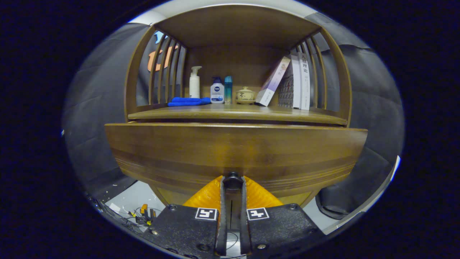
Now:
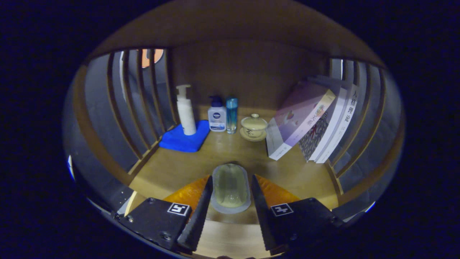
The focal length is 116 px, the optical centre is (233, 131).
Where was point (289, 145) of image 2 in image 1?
[271, 90]
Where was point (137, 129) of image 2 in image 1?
[159, 83]
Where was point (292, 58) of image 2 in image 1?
[265, 53]
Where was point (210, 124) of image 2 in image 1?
[211, 97]
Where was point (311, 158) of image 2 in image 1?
[294, 103]
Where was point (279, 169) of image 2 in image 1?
[270, 107]
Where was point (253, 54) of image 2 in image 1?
[241, 53]
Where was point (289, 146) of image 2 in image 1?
[272, 91]
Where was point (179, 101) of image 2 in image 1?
[192, 76]
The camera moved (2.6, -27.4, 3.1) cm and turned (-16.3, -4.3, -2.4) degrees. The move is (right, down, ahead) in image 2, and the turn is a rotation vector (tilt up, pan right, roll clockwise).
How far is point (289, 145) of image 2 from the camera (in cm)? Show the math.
Same point in image 1: (271, 90)
Lens distortion: too large to triangulate
Depth by eye ≈ 25.0 cm
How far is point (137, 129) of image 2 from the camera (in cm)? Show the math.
Same point in image 1: (159, 83)
Lens distortion: too large to triangulate
Depth by eye ≈ 22.4 cm
